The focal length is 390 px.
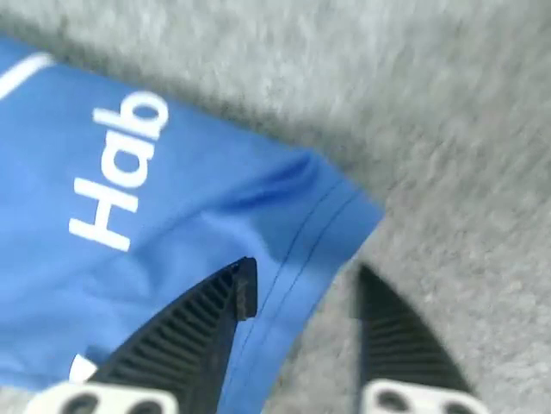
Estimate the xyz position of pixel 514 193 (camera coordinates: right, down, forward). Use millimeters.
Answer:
(81, -5, 138)

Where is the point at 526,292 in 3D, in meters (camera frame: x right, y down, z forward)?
(0.097, 0.034, 0.156)

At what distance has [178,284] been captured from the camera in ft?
0.45

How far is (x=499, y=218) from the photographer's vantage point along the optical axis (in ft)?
0.47

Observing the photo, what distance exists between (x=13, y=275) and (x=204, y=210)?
73mm

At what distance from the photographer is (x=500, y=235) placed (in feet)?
0.47

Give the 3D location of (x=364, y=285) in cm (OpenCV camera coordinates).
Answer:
(2.4, 2.3, 11.6)

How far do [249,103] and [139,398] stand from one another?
0.09m

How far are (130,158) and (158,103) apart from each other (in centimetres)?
2.0

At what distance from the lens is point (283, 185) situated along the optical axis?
0.12 metres

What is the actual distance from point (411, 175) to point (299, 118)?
4.4 centimetres

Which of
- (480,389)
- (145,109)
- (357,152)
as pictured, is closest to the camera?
(145,109)

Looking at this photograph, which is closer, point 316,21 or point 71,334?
point 316,21

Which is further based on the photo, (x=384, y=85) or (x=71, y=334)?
(x=71, y=334)

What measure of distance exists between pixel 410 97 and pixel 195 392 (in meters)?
0.10

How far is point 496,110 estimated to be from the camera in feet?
0.41

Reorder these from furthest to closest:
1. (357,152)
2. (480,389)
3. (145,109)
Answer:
(480,389), (357,152), (145,109)

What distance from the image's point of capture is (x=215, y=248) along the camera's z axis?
0.13 meters

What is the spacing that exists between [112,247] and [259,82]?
0.242 feet

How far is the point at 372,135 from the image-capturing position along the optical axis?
0.426 feet

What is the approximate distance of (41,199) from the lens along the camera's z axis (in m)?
0.12

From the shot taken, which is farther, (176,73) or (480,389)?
(480,389)

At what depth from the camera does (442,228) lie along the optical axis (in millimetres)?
144
